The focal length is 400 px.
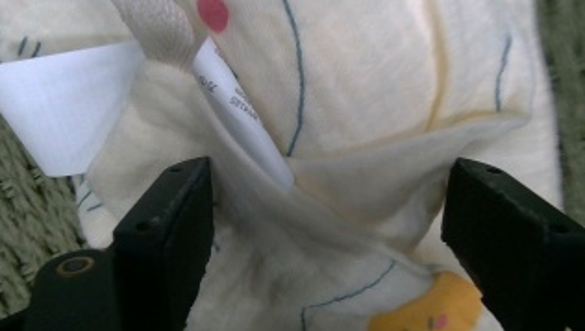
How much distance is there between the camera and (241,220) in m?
0.106

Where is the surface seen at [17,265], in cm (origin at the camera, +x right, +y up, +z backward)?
(-9.1, -3.3, -13.3)

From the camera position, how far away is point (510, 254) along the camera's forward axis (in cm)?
7.5

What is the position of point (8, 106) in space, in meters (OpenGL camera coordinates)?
(-0.070, 0.015, -0.098)

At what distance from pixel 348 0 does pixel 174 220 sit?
63mm

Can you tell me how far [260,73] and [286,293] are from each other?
0.056m

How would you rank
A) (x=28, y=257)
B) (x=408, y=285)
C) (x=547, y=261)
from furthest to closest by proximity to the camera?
(x=28, y=257), (x=408, y=285), (x=547, y=261)

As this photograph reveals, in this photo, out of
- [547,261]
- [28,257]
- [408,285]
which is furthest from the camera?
[28,257]

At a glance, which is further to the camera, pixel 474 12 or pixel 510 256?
pixel 474 12

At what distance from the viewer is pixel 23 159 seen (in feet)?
0.418

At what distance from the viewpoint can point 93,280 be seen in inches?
2.45

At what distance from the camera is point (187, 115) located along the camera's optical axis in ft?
0.327

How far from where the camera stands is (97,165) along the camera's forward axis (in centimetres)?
10.6

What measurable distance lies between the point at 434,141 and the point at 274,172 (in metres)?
0.039

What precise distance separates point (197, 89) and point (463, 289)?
79 millimetres

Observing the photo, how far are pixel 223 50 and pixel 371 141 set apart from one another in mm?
43

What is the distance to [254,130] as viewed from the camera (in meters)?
0.097

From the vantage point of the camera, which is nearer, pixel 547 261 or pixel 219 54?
pixel 547 261

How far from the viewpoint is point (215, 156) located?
0.332ft

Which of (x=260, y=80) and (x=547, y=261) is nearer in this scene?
(x=547, y=261)

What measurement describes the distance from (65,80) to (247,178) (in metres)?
0.050

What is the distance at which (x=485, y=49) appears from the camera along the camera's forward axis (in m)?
0.097

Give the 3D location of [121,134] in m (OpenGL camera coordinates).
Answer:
(-0.045, 0.008, -0.105)
